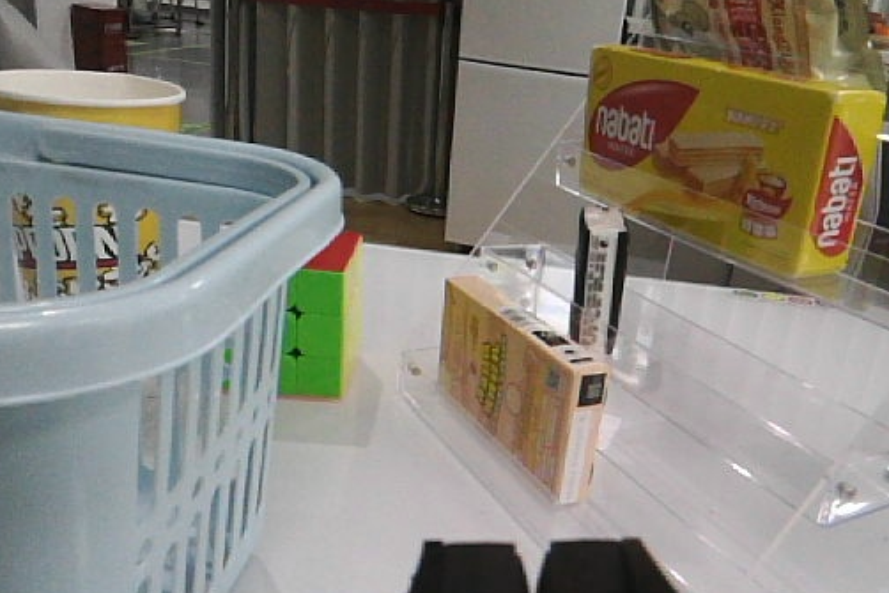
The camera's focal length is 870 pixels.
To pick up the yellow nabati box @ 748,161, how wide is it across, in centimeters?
9.1 cm
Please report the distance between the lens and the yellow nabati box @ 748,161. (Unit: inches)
17.8 in
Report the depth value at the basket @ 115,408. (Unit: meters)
0.221 m
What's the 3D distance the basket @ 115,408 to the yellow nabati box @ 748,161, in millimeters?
341 mm
